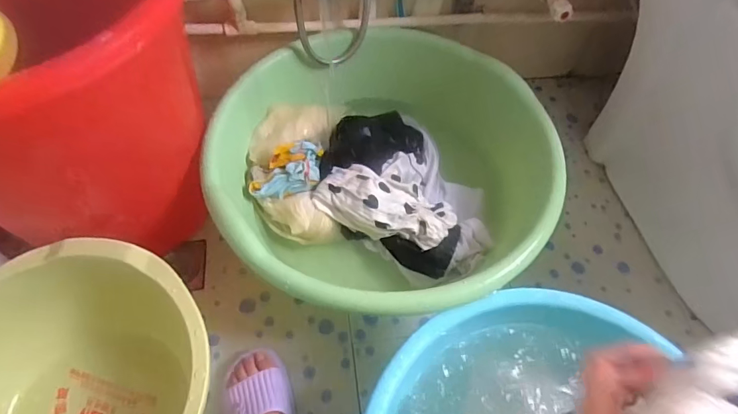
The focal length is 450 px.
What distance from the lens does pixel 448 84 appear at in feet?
2.819

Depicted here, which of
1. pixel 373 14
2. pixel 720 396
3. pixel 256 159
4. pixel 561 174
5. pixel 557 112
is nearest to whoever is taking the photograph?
pixel 720 396

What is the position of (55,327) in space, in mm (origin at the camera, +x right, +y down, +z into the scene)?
(-499, 192, 720)

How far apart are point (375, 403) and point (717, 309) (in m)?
0.700

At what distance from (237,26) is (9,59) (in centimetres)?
44.7

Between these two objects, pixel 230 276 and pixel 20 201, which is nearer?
pixel 20 201

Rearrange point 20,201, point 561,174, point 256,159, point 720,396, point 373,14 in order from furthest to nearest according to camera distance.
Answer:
point 373,14, point 256,159, point 561,174, point 20,201, point 720,396

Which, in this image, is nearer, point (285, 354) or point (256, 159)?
point (285, 354)

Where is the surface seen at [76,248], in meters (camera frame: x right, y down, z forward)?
(-0.402, 0.058, 0.623)

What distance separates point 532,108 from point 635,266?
0.378 metres

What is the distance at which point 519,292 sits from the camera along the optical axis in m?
0.635

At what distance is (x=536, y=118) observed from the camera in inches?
29.92

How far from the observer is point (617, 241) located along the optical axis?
2.944ft

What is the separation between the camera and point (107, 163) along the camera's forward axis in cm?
58.0

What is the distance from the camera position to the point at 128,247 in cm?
63.9

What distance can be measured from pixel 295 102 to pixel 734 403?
0.805m

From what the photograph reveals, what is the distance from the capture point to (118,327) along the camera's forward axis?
763mm

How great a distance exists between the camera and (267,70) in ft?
2.753

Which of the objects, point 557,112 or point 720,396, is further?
point 557,112

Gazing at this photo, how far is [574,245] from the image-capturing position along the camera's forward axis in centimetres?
88.3

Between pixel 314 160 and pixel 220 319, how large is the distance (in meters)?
0.317

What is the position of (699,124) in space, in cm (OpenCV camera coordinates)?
(54.4, -13.7, 74.7)

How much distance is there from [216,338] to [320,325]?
0.559ft
